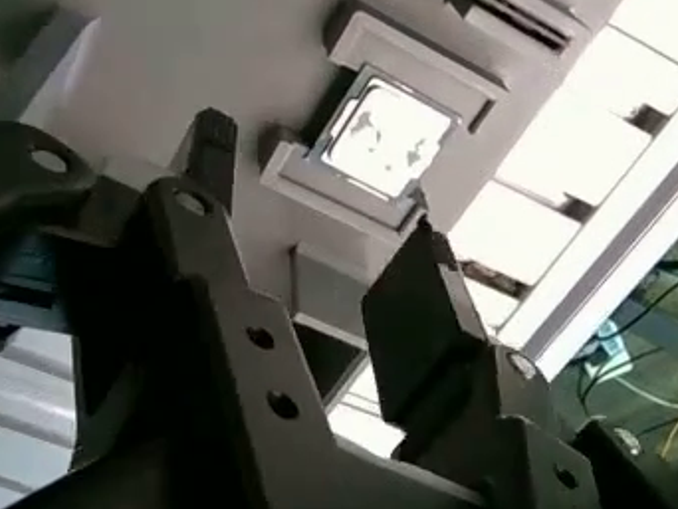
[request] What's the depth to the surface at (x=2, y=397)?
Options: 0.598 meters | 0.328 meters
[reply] 0.328 meters
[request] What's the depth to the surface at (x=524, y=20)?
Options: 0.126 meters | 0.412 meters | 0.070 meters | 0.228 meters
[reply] 0.228 meters
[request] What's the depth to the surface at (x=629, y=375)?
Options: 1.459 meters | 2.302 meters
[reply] 1.459 meters
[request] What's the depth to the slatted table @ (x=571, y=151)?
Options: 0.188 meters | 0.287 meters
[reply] 0.287 meters
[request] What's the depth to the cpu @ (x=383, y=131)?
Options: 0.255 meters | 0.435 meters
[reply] 0.255 meters
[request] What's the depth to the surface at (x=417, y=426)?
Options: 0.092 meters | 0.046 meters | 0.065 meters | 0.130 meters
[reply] 0.130 meters
